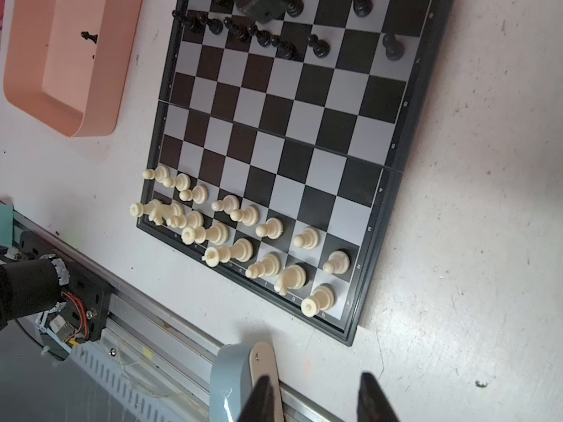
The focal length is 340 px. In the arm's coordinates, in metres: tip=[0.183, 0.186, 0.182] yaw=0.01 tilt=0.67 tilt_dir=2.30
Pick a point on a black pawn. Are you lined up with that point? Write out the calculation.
Black pawn: at (320, 47)
Going straight down, the gripper lands at: (416, 277)
Error right in the picture ~ -0.061 m
Error up in the picture ~ 0.159 m
Picture right, in the arm's axes = (cos(yaw), sin(yaw)) = (cos(0.01), sin(0.01)) = (1.000, 0.010)
Picture up, in the arm's axes = (-sin(yaw), cos(yaw)) = (-0.010, 1.000)
Move = error right * picture right + error up * picture up = -0.061 * (1.000, 0.010) + 0.159 * (-0.010, 1.000) = (-0.063, 0.158) m
New position = tip + move = (0.183, 0.186) + (-0.063, 0.158) = (0.120, 0.344) m
Distance to move = sqrt((-0.063)**2 + 0.158**2) = 0.170 m
Lined up (within 0.02 m)? 0.170 >= 0.02, so no
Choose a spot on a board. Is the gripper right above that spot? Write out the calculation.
Board: at (290, 135)
Going straight down, the gripper lands at: (416, 277)
Error right in the picture ~ -0.092 m
Error up in the picture ~ 0.102 m
Picture right, in the arm's axes = (cos(yaw), sin(yaw)) = (cos(0.01), sin(0.01)) = (1.000, 0.010)
Picture up, in the arm's axes = (-sin(yaw), cos(yaw)) = (-0.010, 1.000)
Move = error right * picture right + error up * picture up = -0.092 * (1.000, 0.010) + 0.102 * (-0.010, 1.000) = (-0.093, 0.101) m
New position = tip + move = (0.183, 0.186) + (-0.093, 0.101) = (0.090, 0.287) m
Distance to move = sqrt((-0.093)**2 + 0.101**2) = 0.137 m
Lined up (within 0.02 m)? 0.137 >= 0.02, so no
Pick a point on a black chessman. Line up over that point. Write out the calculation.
Black chessman: at (189, 21)
Going straight down, the gripper lands at: (416, 277)
Error right in the picture ~ -0.192 m
Error up in the picture ~ 0.206 m
Picture right, in the arm's axes = (cos(yaw), sin(yaw)) = (cos(0.01), sin(0.01)) = (1.000, 0.010)
Picture up, in the arm's axes = (-sin(yaw), cos(yaw)) = (-0.010, 1.000)
Move = error right * picture right + error up * picture up = -0.192 * (1.000, 0.010) + 0.206 * (-0.010, 1.000) = (-0.194, 0.204) m
New position = tip + move = (0.183, 0.186) + (-0.194, 0.204) = (-0.011, 0.390) m
Distance to move = sqrt((-0.194)**2 + 0.204**2) = 0.282 m
Lined up before the move (within 0.02 m)? 0.282 >= 0.02, so no
